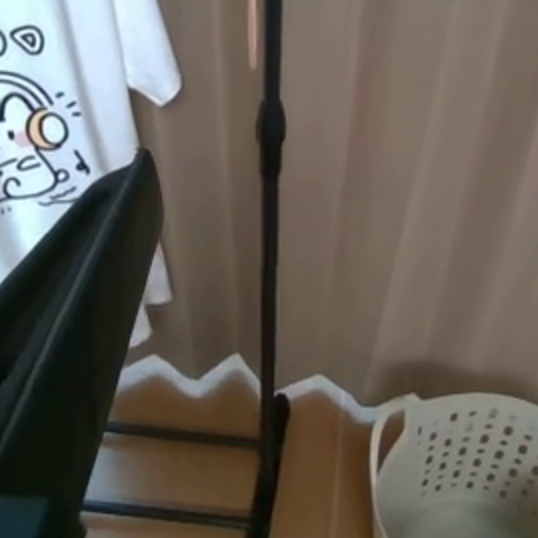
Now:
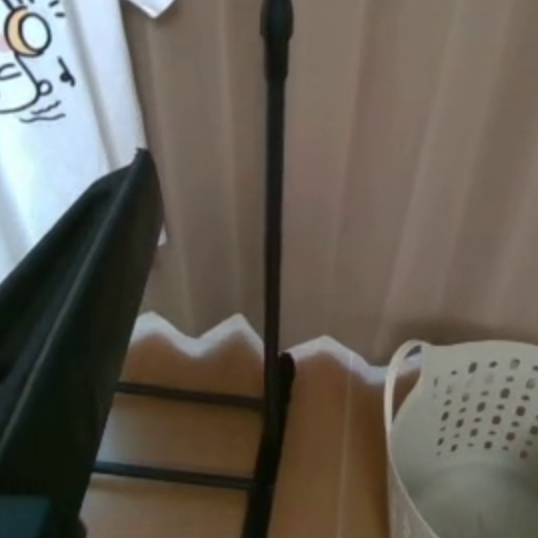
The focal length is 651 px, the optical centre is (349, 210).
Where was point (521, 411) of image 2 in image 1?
[499, 454]
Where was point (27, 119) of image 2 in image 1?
[45, 202]
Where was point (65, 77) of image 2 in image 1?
[80, 166]
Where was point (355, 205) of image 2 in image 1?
[345, 261]
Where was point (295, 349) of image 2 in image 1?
[289, 388]
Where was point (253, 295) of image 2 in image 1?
[250, 335]
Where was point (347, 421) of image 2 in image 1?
[338, 458]
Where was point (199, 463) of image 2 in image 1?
[199, 501]
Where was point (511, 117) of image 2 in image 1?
[489, 188]
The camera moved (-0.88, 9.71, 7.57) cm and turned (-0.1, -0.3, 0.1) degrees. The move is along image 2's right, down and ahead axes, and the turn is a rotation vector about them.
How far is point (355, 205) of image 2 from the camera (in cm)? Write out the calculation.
In image 1: (345, 261)
Lens distortion: small
Without the rotation = (345, 261) rotated by (0.1, 0.3, -0.1) degrees = (348, 260)
Disparity in y = 260 - 205 = 55 px
Pixels from centre = 260 - 210 = 50 px
Depth = (focal length * move down - pixels from centre * move ahead) / disparity = (651 * 9.71 - 50 * 7.57) / 55 = (6321.21 - 378.5) / 55 = 5942.71 / 55 = 108.0 cm
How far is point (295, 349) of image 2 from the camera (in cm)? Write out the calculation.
In image 1: (289, 388)
Lens distortion: small
Without the rotation = (289, 388) rotated by (0.1, 0.3, -0.1) degrees = (293, 387)
Disparity in y = 387 - 349 = 38 px
Pixels from centre = 387 - 210 = 177 px
Depth = (focal length * move down - pixels from centre * move ahead) / disparity = (651 * 9.71 - 177 * 7.57) / 38 = (6321.21 - 1339.89) / 38 = 4981.32 / 38 = 131.1 cm
